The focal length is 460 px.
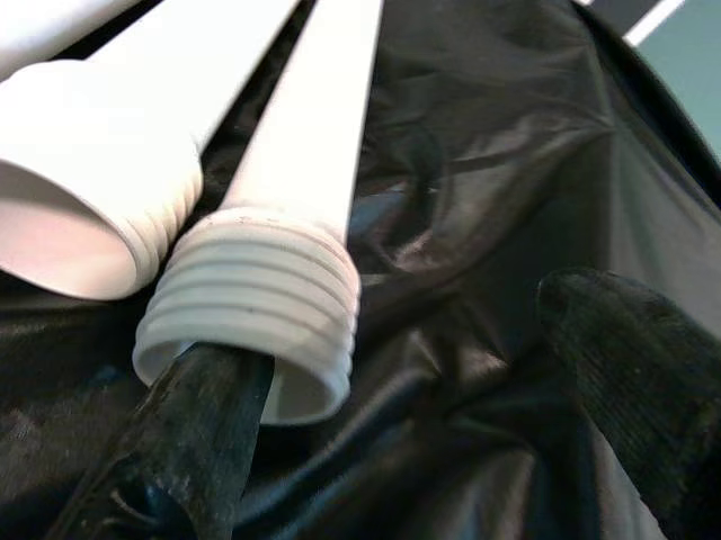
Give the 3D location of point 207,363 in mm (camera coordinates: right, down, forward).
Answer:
(-23, 15, 69)

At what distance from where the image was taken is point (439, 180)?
15.9 cm

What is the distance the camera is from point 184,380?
0.066 meters

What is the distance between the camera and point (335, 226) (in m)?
0.104

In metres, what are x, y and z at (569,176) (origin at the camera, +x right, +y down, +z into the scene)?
(0.083, -0.035, 0.180)

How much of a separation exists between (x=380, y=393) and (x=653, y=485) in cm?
6.0

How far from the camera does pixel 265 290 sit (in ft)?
0.255

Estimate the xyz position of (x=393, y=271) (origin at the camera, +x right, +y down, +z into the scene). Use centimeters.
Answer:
(1.0, 0.2, 13.4)

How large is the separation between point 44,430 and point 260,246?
0.055 metres

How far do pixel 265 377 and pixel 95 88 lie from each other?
66 millimetres

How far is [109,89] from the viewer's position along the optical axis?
92 millimetres

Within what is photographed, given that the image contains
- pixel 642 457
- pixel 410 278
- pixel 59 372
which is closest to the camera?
pixel 642 457

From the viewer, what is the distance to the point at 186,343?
7.8cm

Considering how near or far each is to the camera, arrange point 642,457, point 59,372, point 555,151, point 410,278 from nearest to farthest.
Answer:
1. point 642,457
2. point 59,372
3. point 410,278
4. point 555,151

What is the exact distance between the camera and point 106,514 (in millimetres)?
53

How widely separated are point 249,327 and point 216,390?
11 mm

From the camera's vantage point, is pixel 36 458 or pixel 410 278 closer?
pixel 36 458

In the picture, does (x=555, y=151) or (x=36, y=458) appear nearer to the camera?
(x=36, y=458)

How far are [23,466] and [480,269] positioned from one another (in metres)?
0.123

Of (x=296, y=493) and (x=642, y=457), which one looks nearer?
(x=642, y=457)

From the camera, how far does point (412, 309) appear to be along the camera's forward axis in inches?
5.14

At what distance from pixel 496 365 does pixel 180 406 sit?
9.2 centimetres

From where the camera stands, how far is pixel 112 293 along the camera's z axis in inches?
3.84
